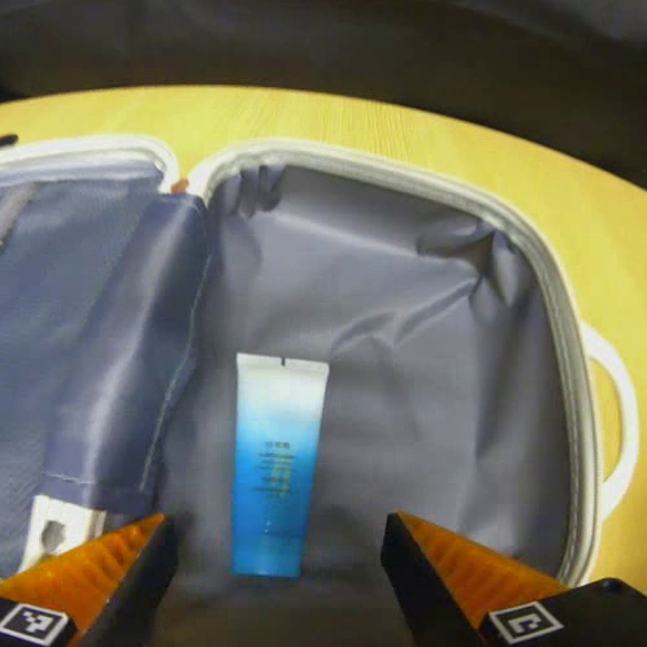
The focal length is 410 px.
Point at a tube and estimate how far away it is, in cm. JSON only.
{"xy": [281, 382], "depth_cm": 19.6}
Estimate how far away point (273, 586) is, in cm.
15.7
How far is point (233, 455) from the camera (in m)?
0.185
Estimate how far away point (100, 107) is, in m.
0.347
